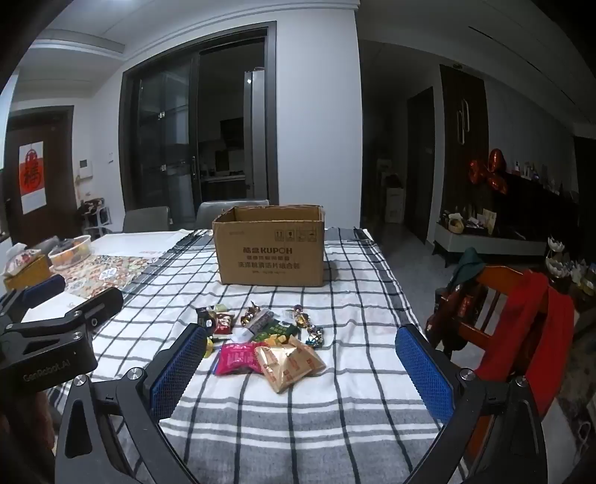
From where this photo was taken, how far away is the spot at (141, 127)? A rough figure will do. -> Around 1.5 metres.
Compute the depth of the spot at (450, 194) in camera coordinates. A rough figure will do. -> Around 2.1 metres.
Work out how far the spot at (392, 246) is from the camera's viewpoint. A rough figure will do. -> Around 2.7 metres.
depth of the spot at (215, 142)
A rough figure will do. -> Around 3.5 metres.
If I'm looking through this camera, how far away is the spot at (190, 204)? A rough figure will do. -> Around 1.8 metres.
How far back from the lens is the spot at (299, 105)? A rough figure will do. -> Around 1.3 metres.
